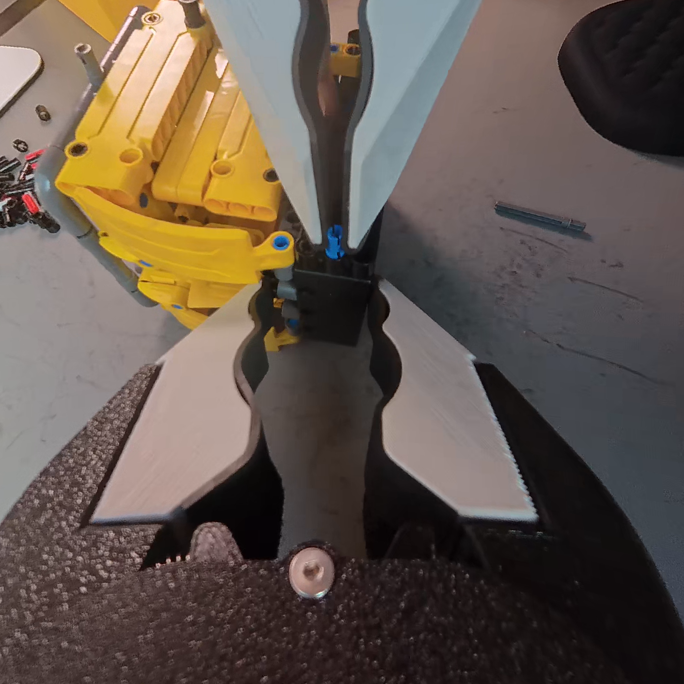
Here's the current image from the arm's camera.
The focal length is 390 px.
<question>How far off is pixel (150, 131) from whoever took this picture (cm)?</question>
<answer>roughly 11 cm</answer>
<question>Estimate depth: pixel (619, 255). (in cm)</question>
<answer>roughly 19 cm</answer>
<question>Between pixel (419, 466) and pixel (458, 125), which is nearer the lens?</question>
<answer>pixel (419, 466)</answer>
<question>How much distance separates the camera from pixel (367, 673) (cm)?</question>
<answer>roughly 5 cm</answer>
